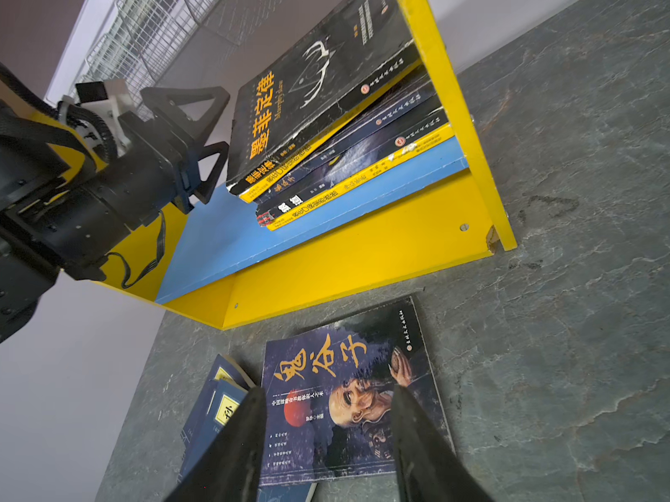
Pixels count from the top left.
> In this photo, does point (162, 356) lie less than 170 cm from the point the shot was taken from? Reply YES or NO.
YES.
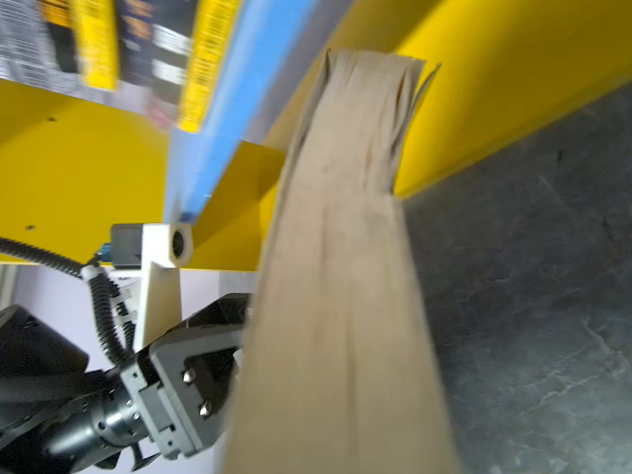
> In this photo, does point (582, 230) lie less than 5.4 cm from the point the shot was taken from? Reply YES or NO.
NO.
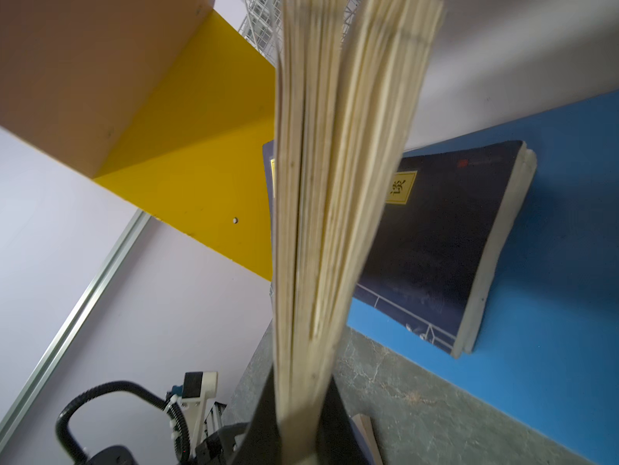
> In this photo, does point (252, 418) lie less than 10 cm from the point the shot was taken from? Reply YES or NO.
YES.
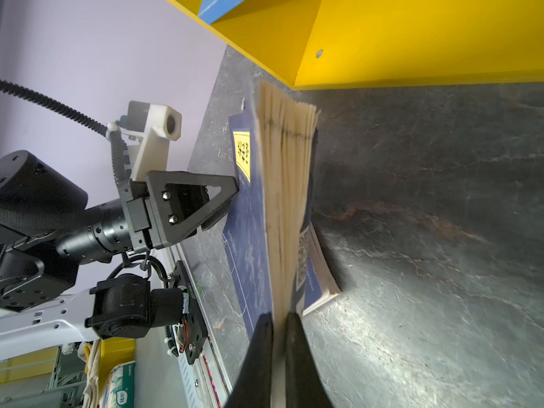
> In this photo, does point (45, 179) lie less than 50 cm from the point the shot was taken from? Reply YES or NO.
YES.
